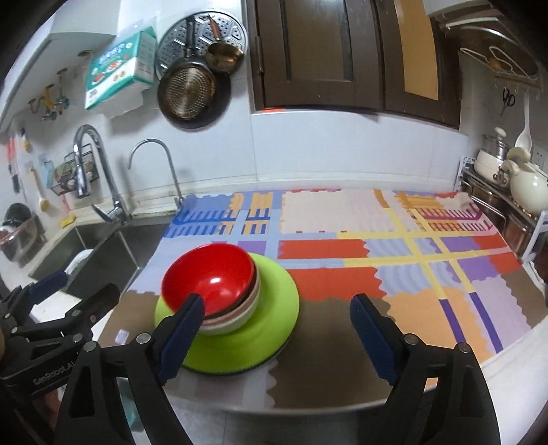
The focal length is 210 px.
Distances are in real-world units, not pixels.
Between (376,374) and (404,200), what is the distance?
50.6 centimetres

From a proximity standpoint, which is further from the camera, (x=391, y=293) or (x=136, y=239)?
(x=136, y=239)

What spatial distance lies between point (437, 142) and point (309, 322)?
65.5 centimetres

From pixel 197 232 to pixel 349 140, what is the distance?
1.534ft

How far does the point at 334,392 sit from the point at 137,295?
35.8cm

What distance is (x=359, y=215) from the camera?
48.3 centimetres

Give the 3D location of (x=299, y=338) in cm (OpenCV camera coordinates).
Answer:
(2.9, 13.3, 25.0)

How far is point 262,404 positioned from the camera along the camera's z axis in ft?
0.585

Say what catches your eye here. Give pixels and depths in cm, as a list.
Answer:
- red bowl (209, 270): 27.8 cm
- lime-green plate (271, 308): 27.1 cm

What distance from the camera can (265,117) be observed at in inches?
19.48

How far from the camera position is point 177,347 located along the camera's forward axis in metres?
0.073

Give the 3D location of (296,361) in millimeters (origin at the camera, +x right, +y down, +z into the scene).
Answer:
(23, 153, 223)

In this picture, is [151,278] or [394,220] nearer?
[151,278]

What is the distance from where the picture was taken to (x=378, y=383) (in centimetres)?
18.1

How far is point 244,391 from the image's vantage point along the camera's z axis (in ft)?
0.631

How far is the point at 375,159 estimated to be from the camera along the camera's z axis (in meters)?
0.542

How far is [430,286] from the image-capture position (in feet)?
0.935

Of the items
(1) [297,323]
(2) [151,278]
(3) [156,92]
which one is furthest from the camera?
(3) [156,92]
